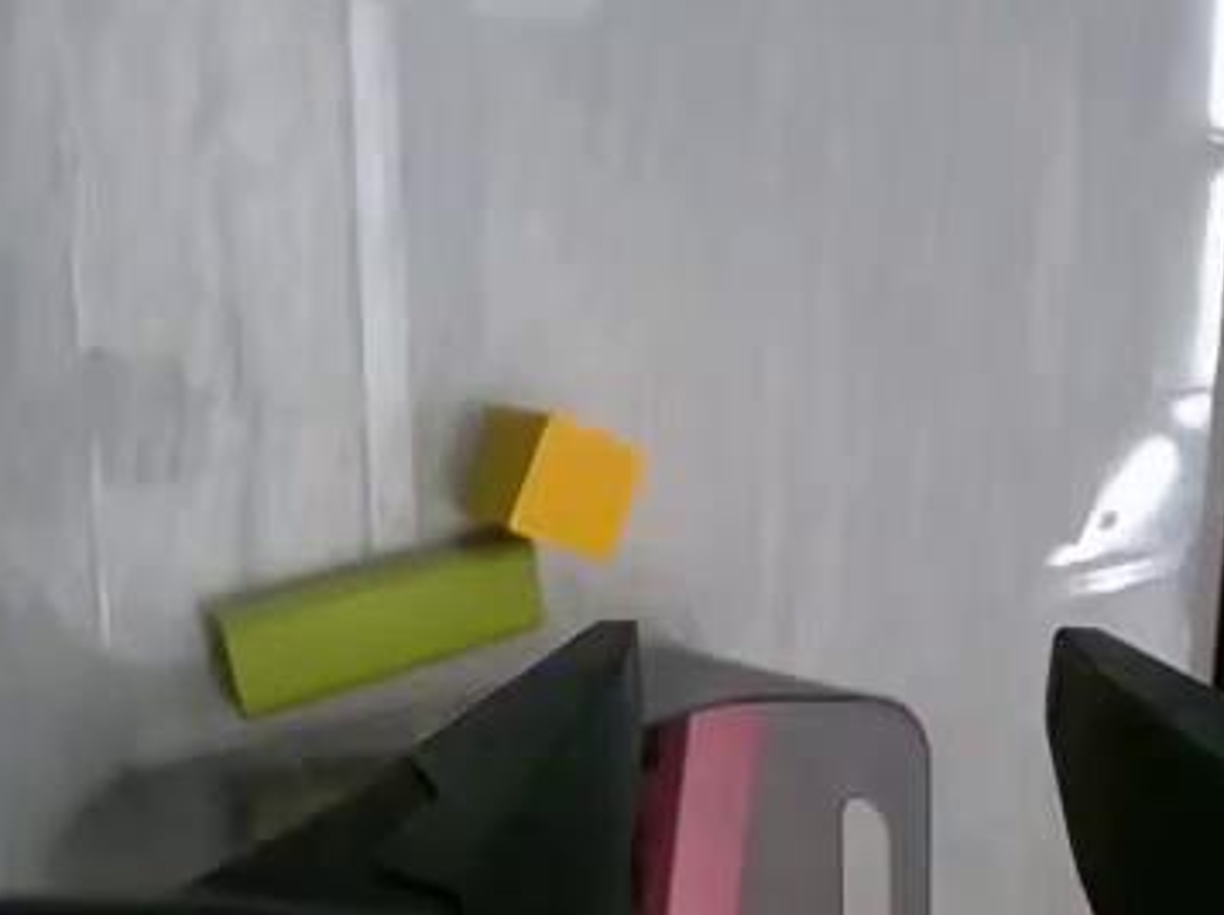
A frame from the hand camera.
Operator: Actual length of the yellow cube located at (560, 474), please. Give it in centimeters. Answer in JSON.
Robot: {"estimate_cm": 4.5}
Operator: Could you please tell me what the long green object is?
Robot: A rectangular block
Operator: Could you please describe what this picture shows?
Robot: A dark two-fingered gripper is above a pale, shiny surface holding a yellow cube, a green block and a grey item with a rounded corner and a pink piece.
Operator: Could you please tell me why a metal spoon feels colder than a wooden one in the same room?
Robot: Metal conducts heat away from your hand faster than wood does.
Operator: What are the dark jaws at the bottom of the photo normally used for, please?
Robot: Gripping and picking up objects
